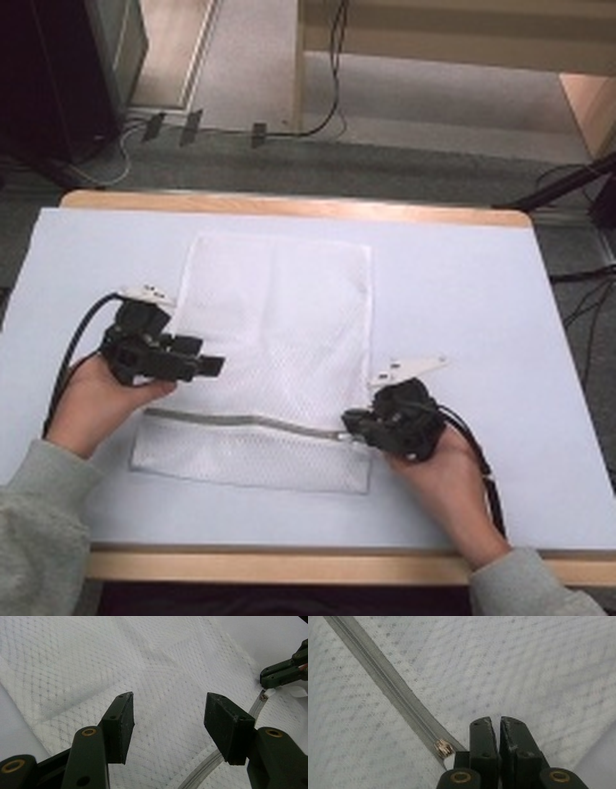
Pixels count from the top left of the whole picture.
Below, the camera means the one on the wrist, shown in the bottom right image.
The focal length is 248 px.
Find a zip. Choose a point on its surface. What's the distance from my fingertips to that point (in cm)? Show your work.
Where the fingertips would meet: at (501, 745), depth ≈ 11.2 cm
Zip: at (382, 674), depth ≈ 13.8 cm
Forward = object depth − fingertip depth = 13.8 − 11.2 = 2.6 cm
Right of the fingertips ≈ -6.4 cm
Down from the fingertips ≈ -3.8 cm
Straight-line distance = √(forward² + right² + down²) = √(2.6² + (-6.4)² + (-3.8)²) = 7.9 cm
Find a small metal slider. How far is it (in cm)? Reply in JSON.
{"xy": [443, 747], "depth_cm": 10.7}
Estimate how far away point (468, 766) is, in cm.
8.3
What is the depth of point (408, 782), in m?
0.103
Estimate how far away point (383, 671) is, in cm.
13.9
